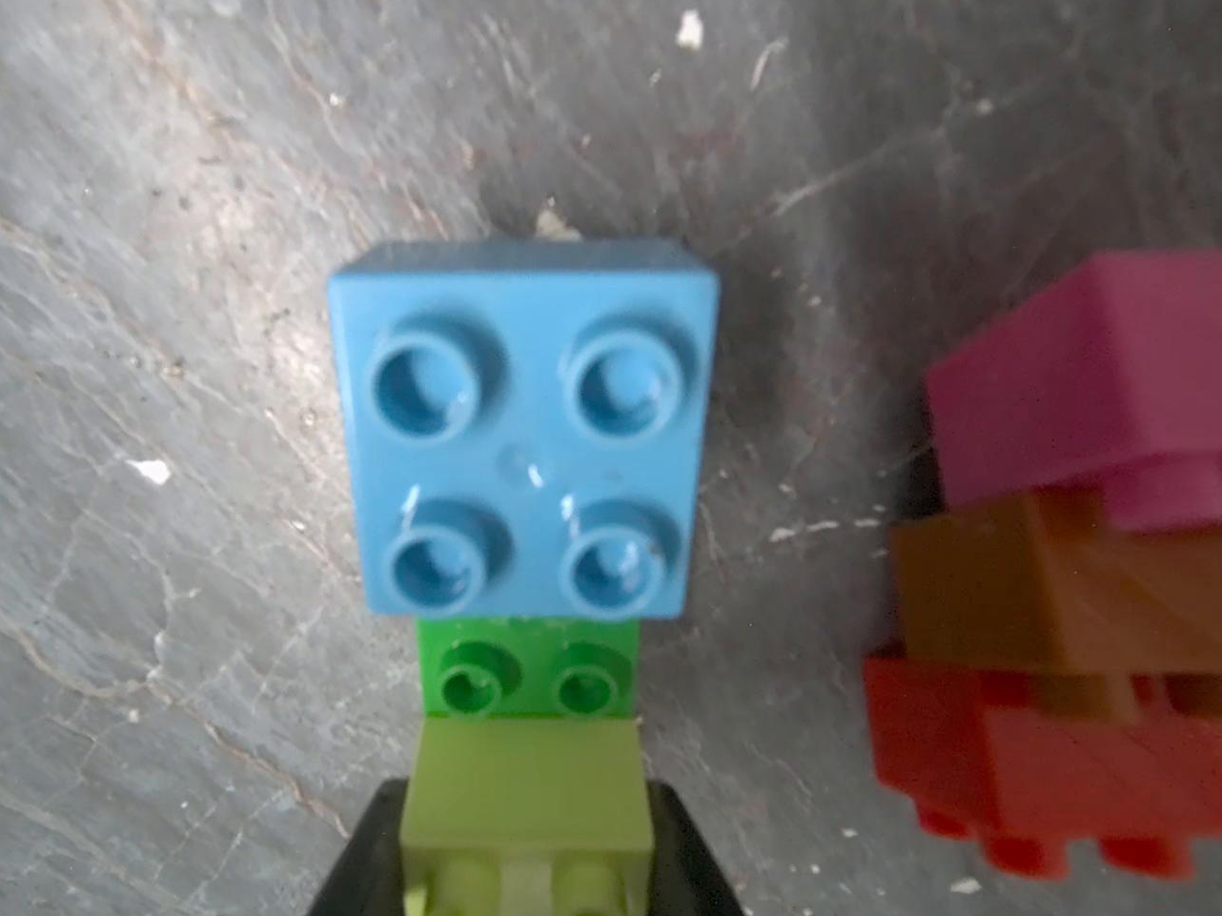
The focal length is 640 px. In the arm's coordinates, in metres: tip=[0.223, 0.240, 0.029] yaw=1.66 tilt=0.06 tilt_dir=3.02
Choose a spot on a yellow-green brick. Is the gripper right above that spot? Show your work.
Yellow-green brick: pixel (528, 788)
Going straight down, the gripper lands at: (541, 812)
Gap right in the picture ≈ -0.002 m
Gap up in the picture ≈ 0.013 m
Picture right, in the arm's axes = (cos(yaw), sin(yaw)) = (cos(1.66), sin(1.66)) = (-0.089, 0.996)
Picture up, in the arm's axes = (-sin(yaw), cos(yaw)) = (-0.996, -0.089)
Move = gap right * picture right + gap up * picture up = -0.002 * (-0.089, 0.996) + 0.013 * (-0.996, -0.089) = (-0.013, -0.003) m
New position = tip + move = (0.223, 0.240) + (-0.013, -0.003) = (0.210, 0.237) m
Length of the move = sqrt((-0.013)^2 + (-0.003)^2) = 0.013 m
Lined up (within 0.02 m)? 0.013 < 0.02, so yes
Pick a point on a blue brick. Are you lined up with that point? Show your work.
Blue brick: pixel (524, 426)
Going straight down, the gripper lands at: (541, 812)
Gap right in the picture ≈ -0.001 m
Gap up in the picture ≈ 0.063 m
Picture right, in the arm's axes = (cos(yaw), sin(yaw)) = (cos(1.66), sin(1.66)) = (-0.089, 0.996)
Picture up, in the arm's axes = (-sin(yaw), cos(yaw)) = (-0.996, -0.089)
Move = gap right * picture right + gap up * picture up = -0.001 * (-0.089, 0.996) + 0.063 * (-0.996, -0.089) = (-0.063, -0.007) m
New position = tip + move = (0.223, 0.240) + (-0.063, -0.007) = (0.160, 0.233) m
Length of the move = sqrt((-0.063)^2 + (-0.007)^2) = 0.063 m
Lined up (within 0.02 m)? 0.063 >= 0.02, so no
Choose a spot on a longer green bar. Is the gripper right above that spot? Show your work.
Longer green bar: pixel (528, 673)
Going straight down, the gripper lands at: (541, 812)
Gap right in the picture ≈ -0.002 m
Gap up in the picture ≈ 0.021 m
Picture right, in the arm's axes = (cos(yaw), sin(yaw)) = (cos(1.66), sin(1.66)) = (-0.089, 0.996)
Picture up, in the arm's axes = (-sin(yaw), cos(yaw)) = (-0.996, -0.089)
Move = gap right * picture right + gap up * picture up = -0.002 * (-0.089, 0.996) + 0.021 * (-0.996, -0.089) = (-0.021, -0.004) m
New position = tip + move = (0.223, 0.240) + (-0.021, -0.004) = (0.202, 0.236) m
Length of the move = sqrt((-0.021)^2 + (-0.004)^2) = 0.021 m
Lined up (within 0.02 m)? 0.021 >= 0.02, so no
